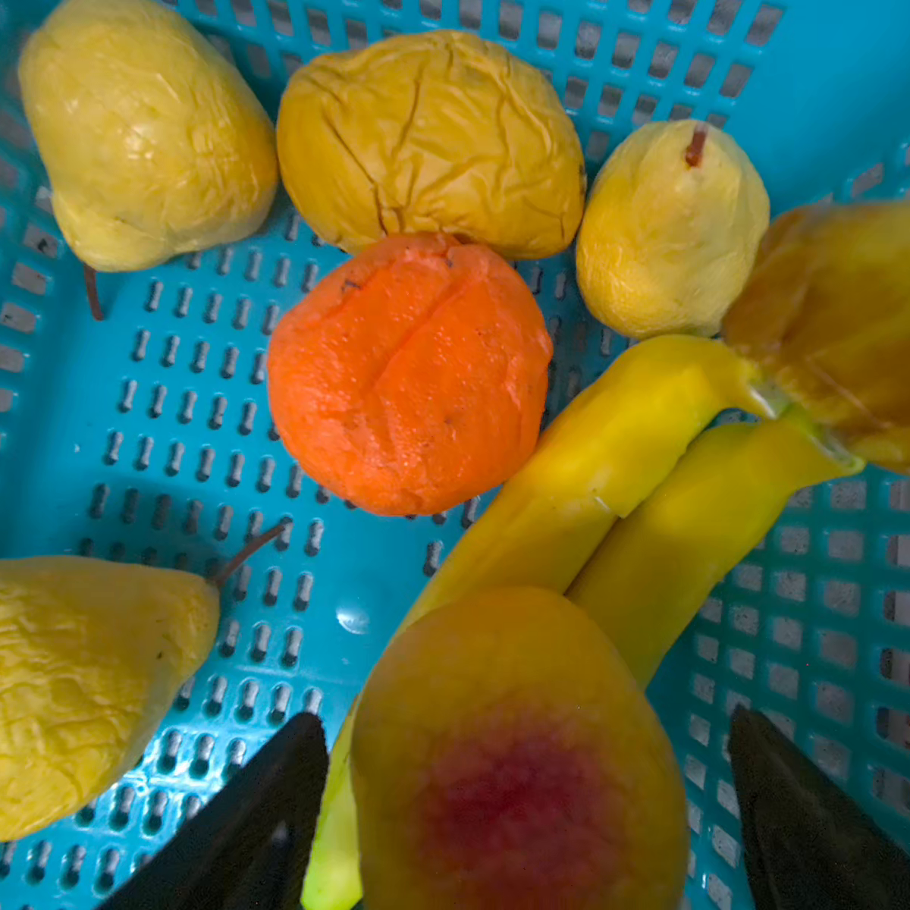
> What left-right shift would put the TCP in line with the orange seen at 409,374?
Probably 23 mm to the left.
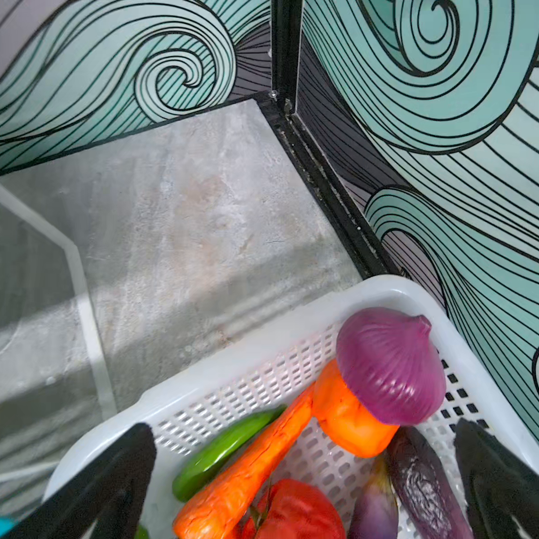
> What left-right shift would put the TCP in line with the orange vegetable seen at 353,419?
Probably 39 mm to the right.
